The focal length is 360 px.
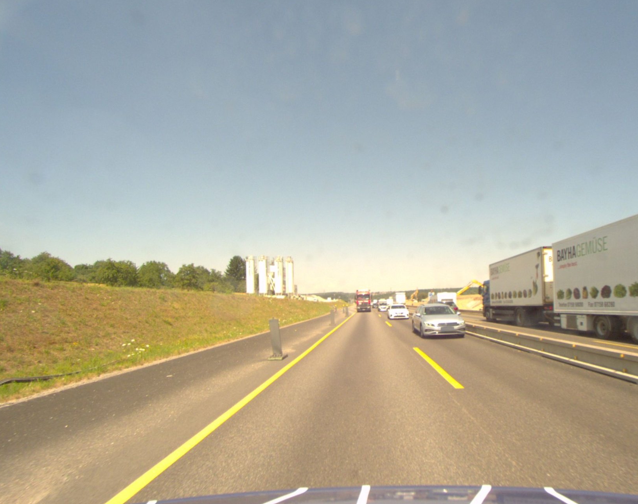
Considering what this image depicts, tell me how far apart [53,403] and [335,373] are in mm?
5602

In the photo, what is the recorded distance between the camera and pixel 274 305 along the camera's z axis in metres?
47.4

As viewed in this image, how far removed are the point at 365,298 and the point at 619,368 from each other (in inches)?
2209

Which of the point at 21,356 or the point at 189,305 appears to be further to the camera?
the point at 189,305

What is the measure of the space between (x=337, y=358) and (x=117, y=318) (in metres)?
12.1

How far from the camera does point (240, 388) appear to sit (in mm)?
7387

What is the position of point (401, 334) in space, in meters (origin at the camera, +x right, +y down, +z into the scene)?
(4.29, 4.23, 17.40)

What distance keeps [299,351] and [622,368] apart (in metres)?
9.66

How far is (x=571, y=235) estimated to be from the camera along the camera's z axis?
13315 mm

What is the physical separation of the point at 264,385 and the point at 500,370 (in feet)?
18.0

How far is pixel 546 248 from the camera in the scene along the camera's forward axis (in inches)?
609

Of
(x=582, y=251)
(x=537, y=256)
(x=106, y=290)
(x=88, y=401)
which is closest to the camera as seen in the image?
(x=88, y=401)

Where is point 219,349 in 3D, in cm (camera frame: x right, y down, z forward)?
(-399, 409, 1492)

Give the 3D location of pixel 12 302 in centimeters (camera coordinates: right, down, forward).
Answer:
(-1084, 197, 1432)

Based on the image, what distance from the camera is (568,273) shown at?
13.4 metres

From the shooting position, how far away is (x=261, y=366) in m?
10.2

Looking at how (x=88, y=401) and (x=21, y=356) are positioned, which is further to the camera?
(x=21, y=356)

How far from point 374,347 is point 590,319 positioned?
8.15 meters

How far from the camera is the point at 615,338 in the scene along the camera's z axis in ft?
34.6

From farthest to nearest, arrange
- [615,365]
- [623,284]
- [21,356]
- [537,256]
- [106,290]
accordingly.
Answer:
[106,290], [537,256], [21,356], [623,284], [615,365]

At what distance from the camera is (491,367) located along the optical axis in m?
8.02

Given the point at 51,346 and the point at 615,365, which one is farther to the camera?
the point at 51,346

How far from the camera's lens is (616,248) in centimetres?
1066
